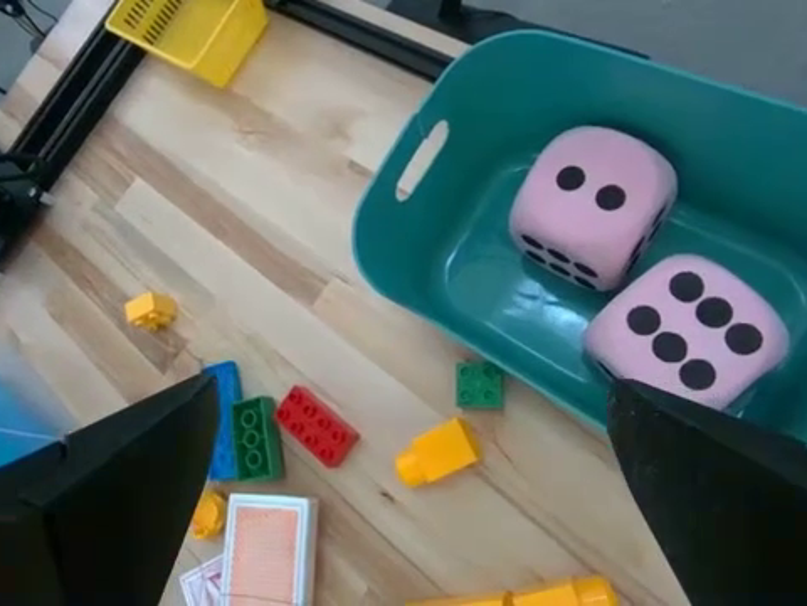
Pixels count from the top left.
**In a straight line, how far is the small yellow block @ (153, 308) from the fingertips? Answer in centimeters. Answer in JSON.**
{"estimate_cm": 43.9}

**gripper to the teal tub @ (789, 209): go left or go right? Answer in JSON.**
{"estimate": "right"}

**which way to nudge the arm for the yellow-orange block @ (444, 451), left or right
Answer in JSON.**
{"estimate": "right"}

